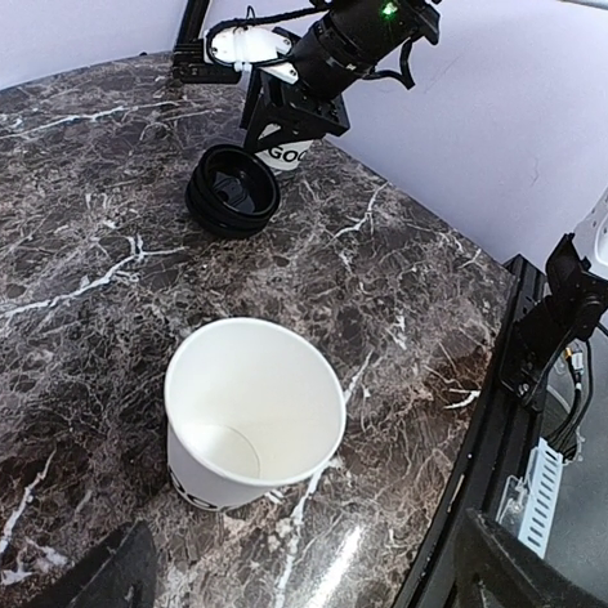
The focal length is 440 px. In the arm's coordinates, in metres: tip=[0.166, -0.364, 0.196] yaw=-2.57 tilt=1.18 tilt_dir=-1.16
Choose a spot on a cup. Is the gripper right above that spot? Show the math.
Cup: at (254, 399)
Spot straight below the gripper: (190, 596)
Gap right in the picture ≈ 0.019 m
Gap up in the picture ≈ 0.116 m
Picture right, in the arm's axes = (cos(yaw), sin(yaw)) = (cos(-2.57), sin(-2.57)) = (-0.841, -0.541)
Picture up, in the arm's axes = (-sin(yaw), cos(yaw)) = (0.541, -0.841)
Move = gap right * picture right + gap up * picture up = 0.019 * (-0.841, -0.541) + 0.116 * (0.541, -0.841) = (0.047, -0.108) m
New position = tip + move = (0.166, -0.364) + (0.047, -0.108) = (0.213, -0.472) m
Distance to move = sqrt(0.047^2 + (-0.108)^2) = 0.118 m
Lined up (within 0.02 m)? 0.118 >= 0.02, so no
